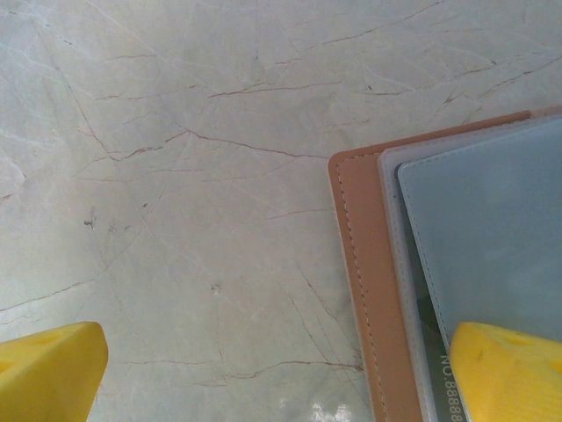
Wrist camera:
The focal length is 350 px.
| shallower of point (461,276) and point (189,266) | point (461,276) |
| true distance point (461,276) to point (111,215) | 5.0 in |
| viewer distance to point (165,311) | 5.1 in |
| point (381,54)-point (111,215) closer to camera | point (381,54) |
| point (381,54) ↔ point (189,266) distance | 3.9 in |
